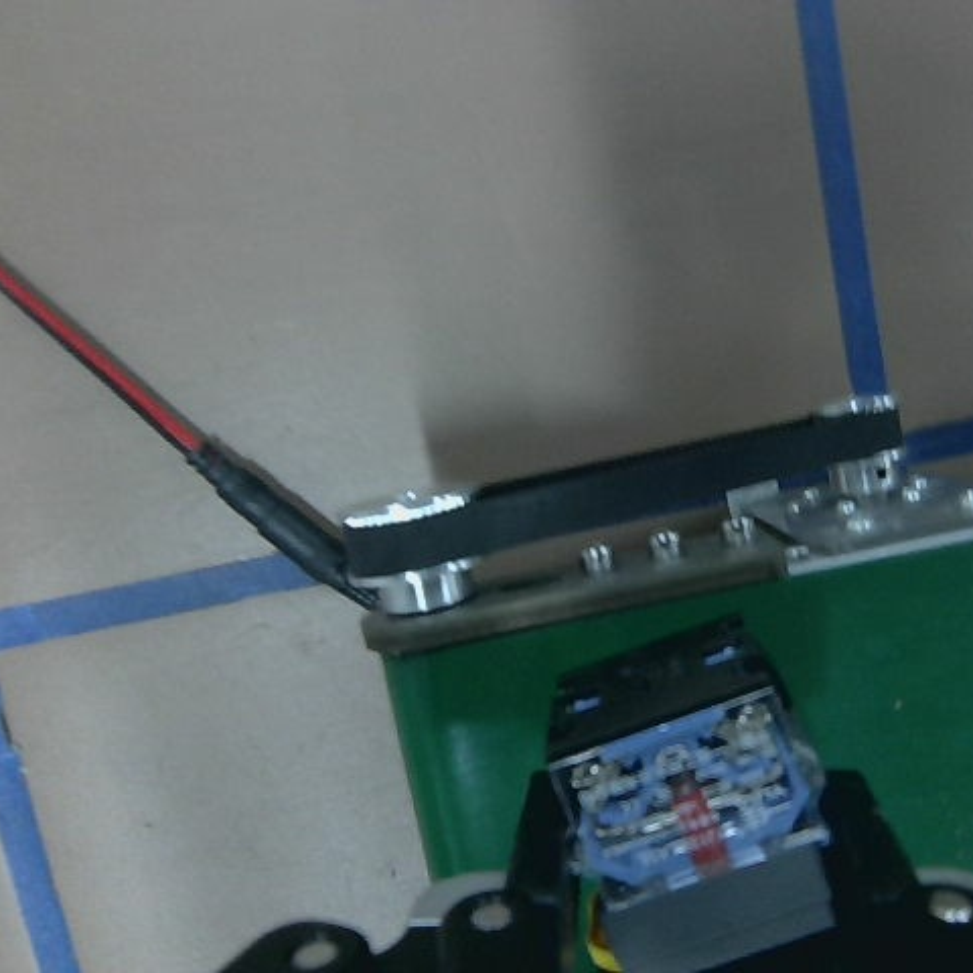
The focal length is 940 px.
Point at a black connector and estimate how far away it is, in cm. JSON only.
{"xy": [278, 515], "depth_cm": 23.3}
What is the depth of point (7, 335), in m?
0.226
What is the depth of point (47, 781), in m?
0.239
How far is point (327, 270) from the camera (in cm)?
23.3
